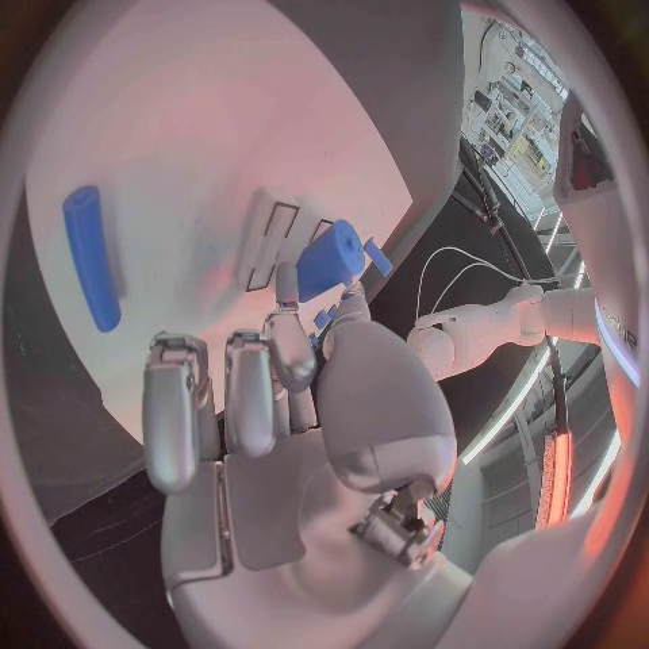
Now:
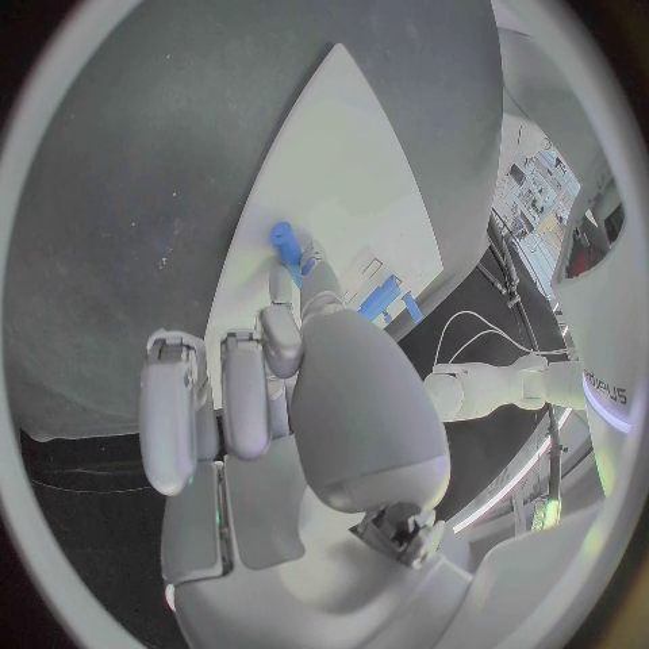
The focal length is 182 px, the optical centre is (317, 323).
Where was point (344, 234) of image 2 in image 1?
[200, 190]
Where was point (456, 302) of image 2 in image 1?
[432, 239]
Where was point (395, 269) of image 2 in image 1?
[337, 216]
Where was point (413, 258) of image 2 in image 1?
[363, 195]
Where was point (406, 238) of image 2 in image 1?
[339, 163]
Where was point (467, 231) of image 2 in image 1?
[435, 151]
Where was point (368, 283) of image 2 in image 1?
[285, 250]
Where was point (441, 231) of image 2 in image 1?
[399, 149]
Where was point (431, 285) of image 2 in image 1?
[401, 227]
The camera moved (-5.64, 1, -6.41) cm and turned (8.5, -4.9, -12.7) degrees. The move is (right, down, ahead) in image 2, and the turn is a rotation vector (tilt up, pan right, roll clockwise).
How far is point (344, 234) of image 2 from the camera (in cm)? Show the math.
Same point in image 1: (200, 190)
Lens distortion: too large to triangulate
Depth by eye ~ 13.7 cm
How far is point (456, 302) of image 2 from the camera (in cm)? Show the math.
Same point in image 1: (432, 239)
Lens distortion: too large to triangulate
Depth by eye ~ 61.0 cm
